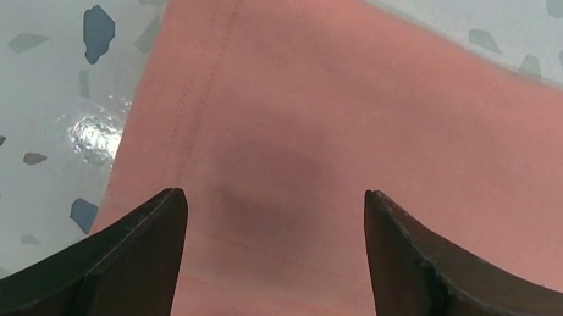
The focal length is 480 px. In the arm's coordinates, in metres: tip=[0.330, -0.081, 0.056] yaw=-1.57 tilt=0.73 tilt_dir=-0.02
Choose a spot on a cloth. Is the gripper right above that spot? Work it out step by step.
Cloth: at (287, 99)
Spot straight below the gripper: (275, 170)
Gap right in the picture ≈ 0.005 m
Gap up in the picture ≈ 0.028 m
Picture right, in the arm's axes = (cos(yaw), sin(yaw)) = (cos(-1.57), sin(-1.57)) = (0.001, -1.000)
Picture up, in the arm's axes = (-sin(yaw), cos(yaw)) = (1.000, 0.001)
Move = gap right × picture right + gap up × picture up = 0.005 × (0.001, -1.000) + 0.028 × (1.000, 0.001) = (0.028, -0.005) m
Target = tip + move = (0.330, -0.081) + (0.028, -0.005) = (0.358, -0.086) m
Distance to move = √(0.028² + (-0.005)²) = 0.028 m
Lined up (within 0.02 m)? 0.028 ≥ 0.02, so no
